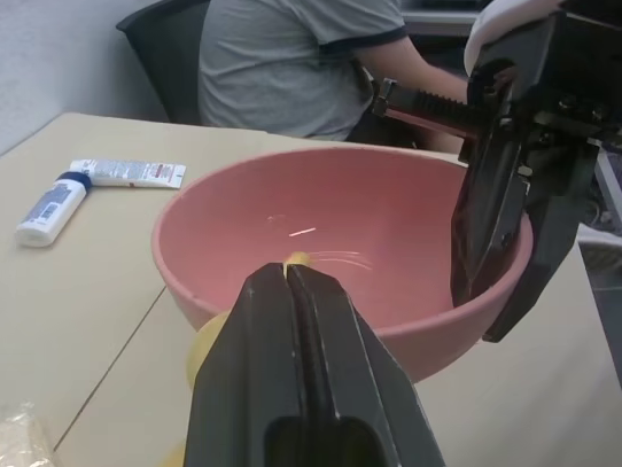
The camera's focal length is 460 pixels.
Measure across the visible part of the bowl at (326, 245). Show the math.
Actual size ≈ 13.7 cm
Endpoints: (166, 207), (511, 290)
Size in pixels = √((511 - 166)² + (290 - 207)²) = 355 px
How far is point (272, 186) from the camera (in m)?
0.229
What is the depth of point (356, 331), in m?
0.069
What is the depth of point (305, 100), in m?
0.875
